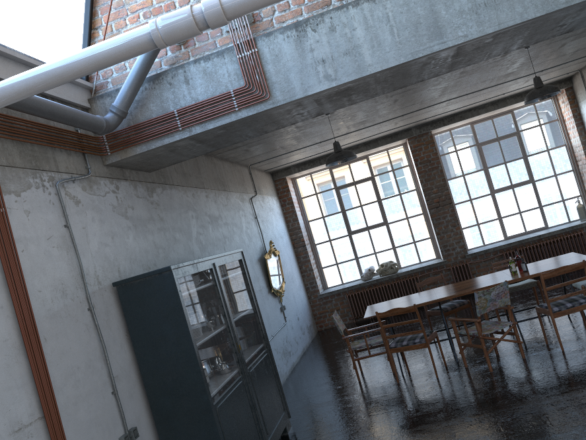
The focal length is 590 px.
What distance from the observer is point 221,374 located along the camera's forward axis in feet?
18.1

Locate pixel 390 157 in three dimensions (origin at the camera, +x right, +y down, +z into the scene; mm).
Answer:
(2353, -1494, 14190)

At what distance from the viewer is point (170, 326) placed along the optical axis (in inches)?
198

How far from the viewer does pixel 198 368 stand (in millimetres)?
4981

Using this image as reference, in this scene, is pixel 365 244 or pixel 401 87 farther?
pixel 365 244

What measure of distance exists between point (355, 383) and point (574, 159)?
8.28 metres

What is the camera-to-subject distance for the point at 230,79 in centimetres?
544

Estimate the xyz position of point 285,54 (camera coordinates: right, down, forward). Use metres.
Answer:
(-0.07, -1.50, 5.34)

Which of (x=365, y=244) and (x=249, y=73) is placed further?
(x=365, y=244)

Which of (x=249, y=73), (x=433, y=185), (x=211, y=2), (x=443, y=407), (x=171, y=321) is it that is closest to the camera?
(x=211, y=2)

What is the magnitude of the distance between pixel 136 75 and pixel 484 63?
544 centimetres

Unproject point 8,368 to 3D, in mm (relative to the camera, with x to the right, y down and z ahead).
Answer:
(-1782, 932, 3625)

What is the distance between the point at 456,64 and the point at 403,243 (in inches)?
339

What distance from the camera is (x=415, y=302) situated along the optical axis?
27.1 feet

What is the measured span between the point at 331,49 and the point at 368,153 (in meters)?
8.83

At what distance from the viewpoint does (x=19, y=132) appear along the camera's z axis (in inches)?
174

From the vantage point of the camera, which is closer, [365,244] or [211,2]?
[211,2]

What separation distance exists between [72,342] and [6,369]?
29.8 inches

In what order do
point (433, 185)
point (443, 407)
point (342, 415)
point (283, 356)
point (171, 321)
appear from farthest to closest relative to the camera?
point (433, 185), point (283, 356), point (342, 415), point (443, 407), point (171, 321)

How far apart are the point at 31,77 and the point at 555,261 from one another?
7.76 m

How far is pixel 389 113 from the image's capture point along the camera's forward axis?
10.5 meters

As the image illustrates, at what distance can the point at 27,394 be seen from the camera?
3.72 metres

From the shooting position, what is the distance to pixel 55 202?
4685 mm
